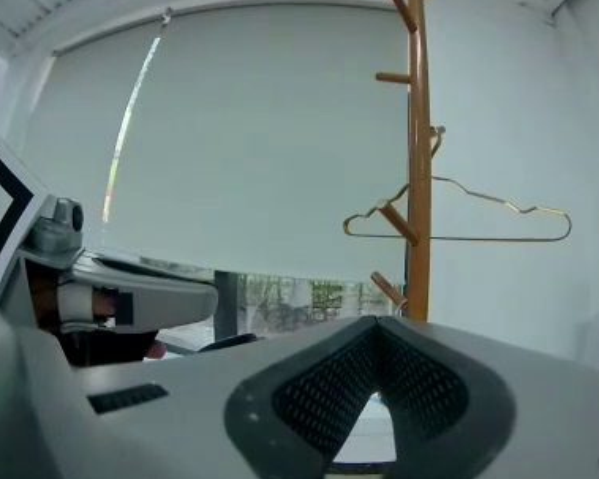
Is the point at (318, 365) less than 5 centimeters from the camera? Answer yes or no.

no

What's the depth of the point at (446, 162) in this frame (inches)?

31.2 inches

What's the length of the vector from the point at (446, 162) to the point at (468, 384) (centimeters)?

97.9 centimeters

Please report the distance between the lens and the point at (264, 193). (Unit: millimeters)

1185 millimeters

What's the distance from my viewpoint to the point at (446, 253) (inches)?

31.5 inches

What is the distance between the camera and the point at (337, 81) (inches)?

43.5 inches

